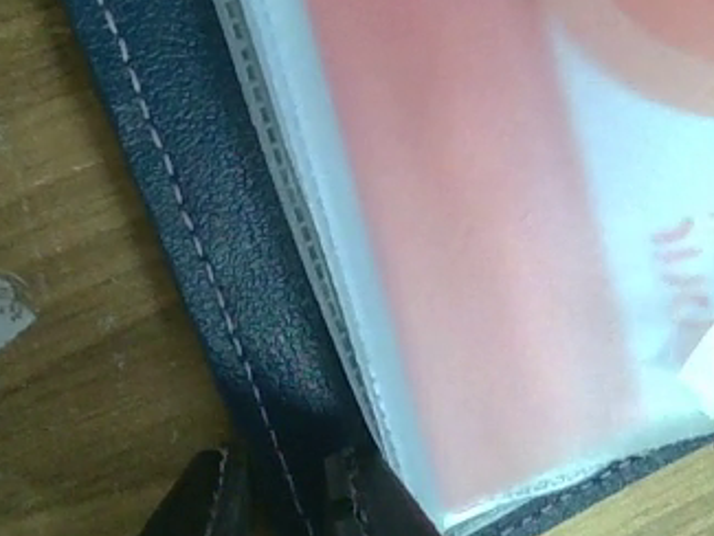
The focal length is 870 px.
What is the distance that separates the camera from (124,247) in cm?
9.0

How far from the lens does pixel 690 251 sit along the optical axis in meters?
0.10

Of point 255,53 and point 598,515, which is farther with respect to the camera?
point 598,515

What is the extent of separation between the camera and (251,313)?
0.09 metres

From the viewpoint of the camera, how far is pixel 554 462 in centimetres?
10.1

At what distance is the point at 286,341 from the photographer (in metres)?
0.09

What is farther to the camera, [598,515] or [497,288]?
[598,515]

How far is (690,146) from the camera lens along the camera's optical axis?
9.4 cm

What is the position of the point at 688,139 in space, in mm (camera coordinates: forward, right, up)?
(94, 35, 14)

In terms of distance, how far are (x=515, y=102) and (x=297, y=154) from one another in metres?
0.02

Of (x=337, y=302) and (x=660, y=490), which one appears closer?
(x=337, y=302)

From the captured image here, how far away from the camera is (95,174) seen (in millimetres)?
87

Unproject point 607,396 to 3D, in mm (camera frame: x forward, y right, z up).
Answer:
(100, 28, -14)

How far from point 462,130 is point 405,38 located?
1.1 centimetres

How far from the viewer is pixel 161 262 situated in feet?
0.30

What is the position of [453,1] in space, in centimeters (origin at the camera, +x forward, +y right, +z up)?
(8.6, 1.0, 2.7)

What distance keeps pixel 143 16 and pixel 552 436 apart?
0.06 meters

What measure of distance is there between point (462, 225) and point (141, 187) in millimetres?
34

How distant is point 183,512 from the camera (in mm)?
76
